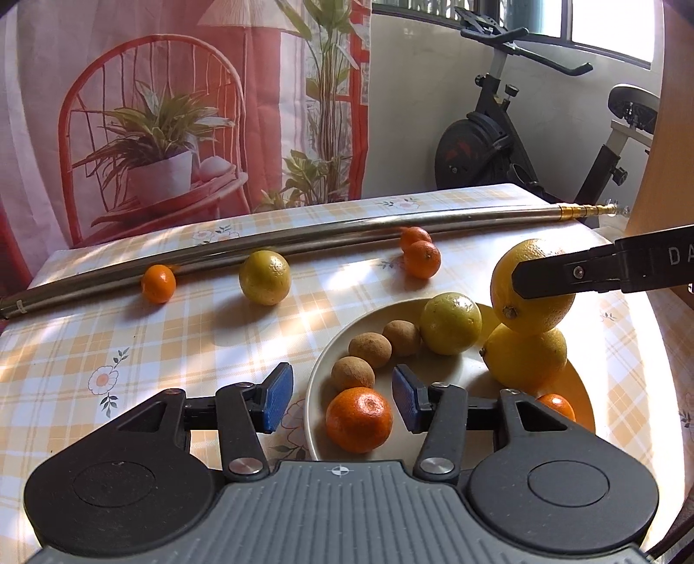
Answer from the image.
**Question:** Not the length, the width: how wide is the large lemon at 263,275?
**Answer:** ~4.5 cm

